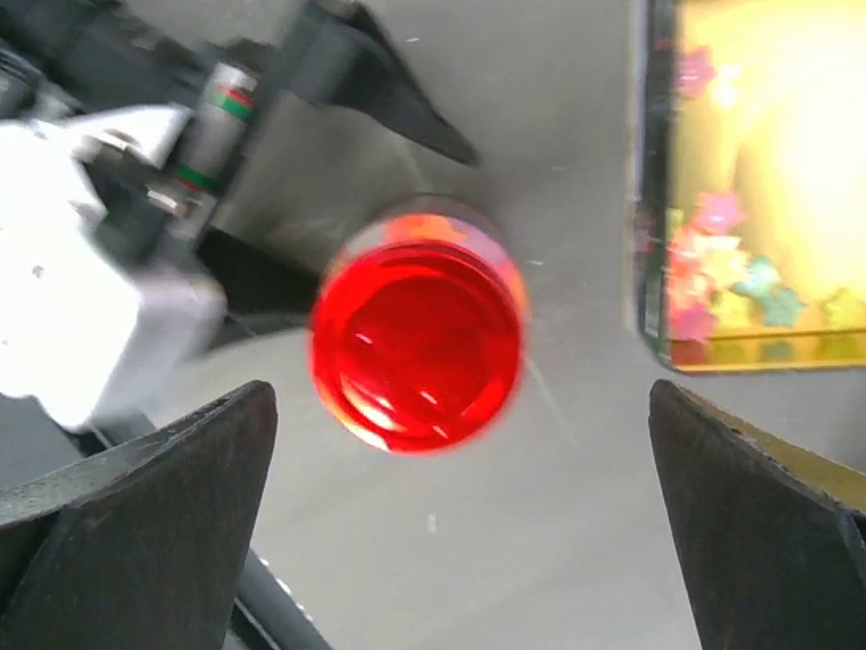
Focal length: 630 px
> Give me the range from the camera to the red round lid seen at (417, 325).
175 millimeters
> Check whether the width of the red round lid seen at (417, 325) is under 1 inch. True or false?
false
